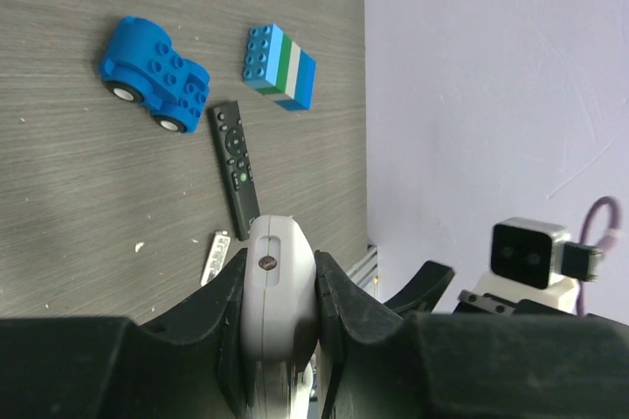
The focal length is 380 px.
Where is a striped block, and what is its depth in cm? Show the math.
Location: (279, 74)
Opposite edges: (275, 102), (284, 35)
Apparent span = sqrt((284 - 275)^2 + (102 - 35)^2) = 68 px
True span ≈ 7.5 cm
Distance from the camera = focal length * true span / apparent span = 380 * 7.5 / 68 = 41.9 cm
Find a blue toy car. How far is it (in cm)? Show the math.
Location: (158, 80)
Opposite edges: (110, 42), (204, 105)
Apparent span = sqrt((204 - 110)^2 + (105 - 42)^2) = 113 px
True span ≈ 9.2 cm
Distance from the camera = focal length * true span / apparent span = 380 * 9.2 / 113 = 30.9 cm
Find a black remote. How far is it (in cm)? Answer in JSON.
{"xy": [224, 120], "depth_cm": 38.7}
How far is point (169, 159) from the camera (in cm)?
34.9
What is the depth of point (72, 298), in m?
0.286
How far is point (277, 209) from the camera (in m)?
0.501
